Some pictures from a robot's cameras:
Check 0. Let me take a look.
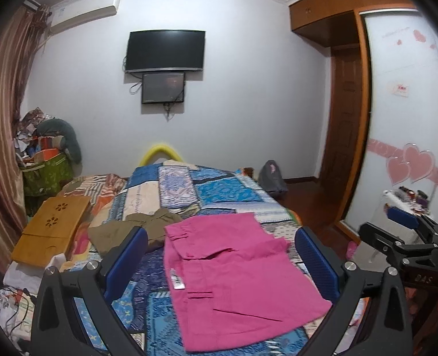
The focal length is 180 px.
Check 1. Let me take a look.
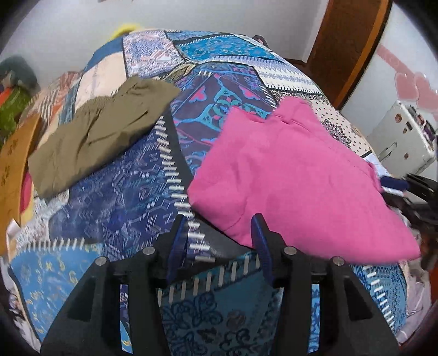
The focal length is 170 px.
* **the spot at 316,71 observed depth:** 1593 mm
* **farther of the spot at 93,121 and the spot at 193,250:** the spot at 93,121
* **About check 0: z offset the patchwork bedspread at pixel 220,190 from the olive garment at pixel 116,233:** 305 mm
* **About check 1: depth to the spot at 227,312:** 91 mm
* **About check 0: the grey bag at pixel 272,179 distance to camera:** 1855 mm
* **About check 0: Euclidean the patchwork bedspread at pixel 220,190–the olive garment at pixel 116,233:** 481 mm
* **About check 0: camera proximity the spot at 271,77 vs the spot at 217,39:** the spot at 217,39
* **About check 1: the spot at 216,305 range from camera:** 95 mm
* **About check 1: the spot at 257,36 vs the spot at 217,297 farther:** the spot at 257,36
